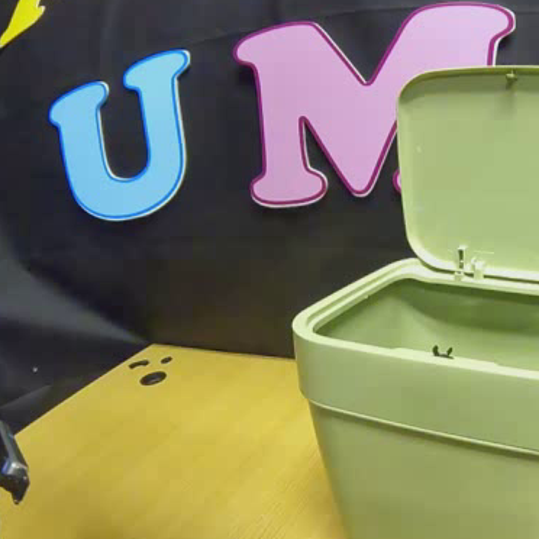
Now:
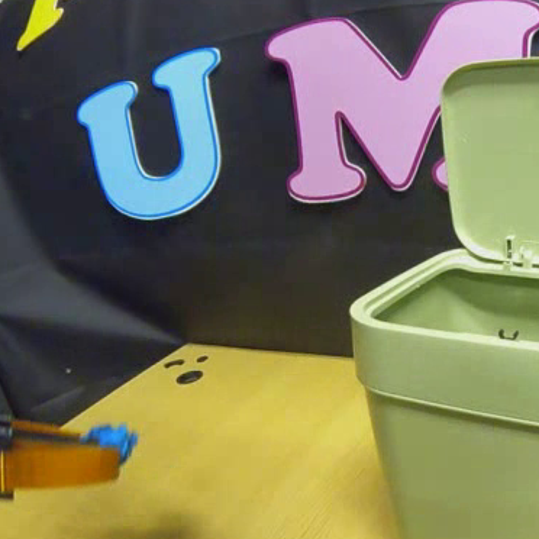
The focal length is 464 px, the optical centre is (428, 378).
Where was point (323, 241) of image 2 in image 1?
[284, 245]
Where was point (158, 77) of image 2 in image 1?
[129, 78]
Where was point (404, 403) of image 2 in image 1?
[346, 416]
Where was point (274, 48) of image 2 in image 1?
[243, 51]
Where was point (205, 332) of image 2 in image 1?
[168, 333]
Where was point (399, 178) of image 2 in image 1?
[359, 184]
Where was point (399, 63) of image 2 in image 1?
[364, 68]
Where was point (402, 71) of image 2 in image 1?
[367, 77]
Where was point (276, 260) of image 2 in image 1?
[237, 263]
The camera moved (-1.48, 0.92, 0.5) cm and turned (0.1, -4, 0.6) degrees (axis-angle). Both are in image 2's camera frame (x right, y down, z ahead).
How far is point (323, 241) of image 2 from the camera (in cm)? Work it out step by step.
Match in image 1: (284, 245)
Lens distortion: too large to triangulate
Depth ≈ 61.2 cm
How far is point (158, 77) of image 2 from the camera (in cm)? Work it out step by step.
Match in image 1: (129, 78)
Lens distortion: too large to triangulate
Depth ≈ 43.4 cm
